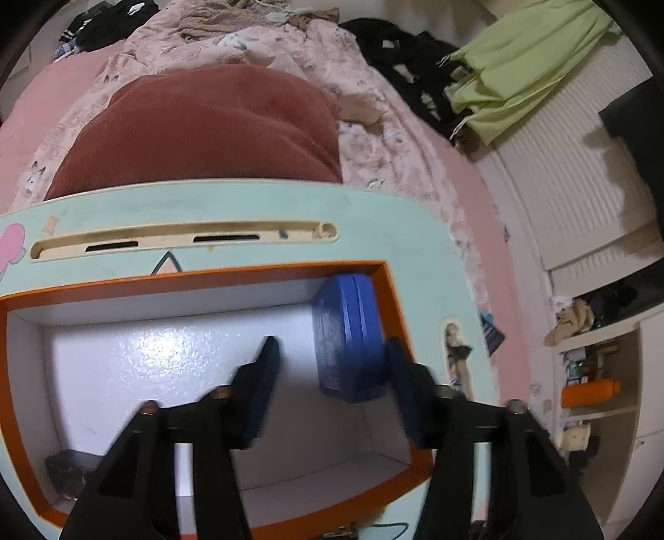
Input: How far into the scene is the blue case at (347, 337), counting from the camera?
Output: 11.2 centimetres
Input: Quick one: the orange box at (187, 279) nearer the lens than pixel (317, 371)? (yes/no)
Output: yes
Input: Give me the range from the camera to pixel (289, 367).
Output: 15.2 centimetres
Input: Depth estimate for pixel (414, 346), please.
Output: 19.6 centimetres
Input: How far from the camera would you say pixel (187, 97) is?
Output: 15.7 centimetres
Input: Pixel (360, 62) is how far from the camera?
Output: 53.8 centimetres
